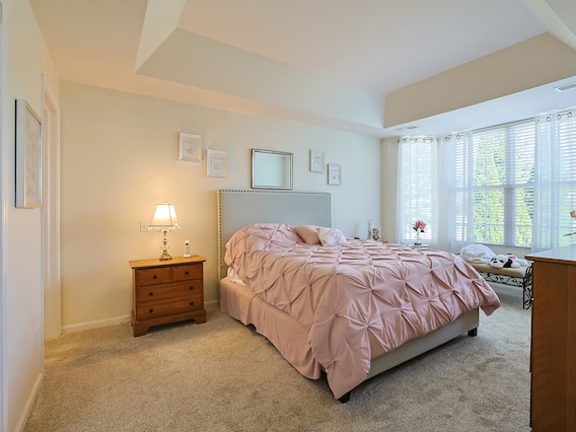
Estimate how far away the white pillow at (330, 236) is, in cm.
360.5
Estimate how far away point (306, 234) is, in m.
3.696
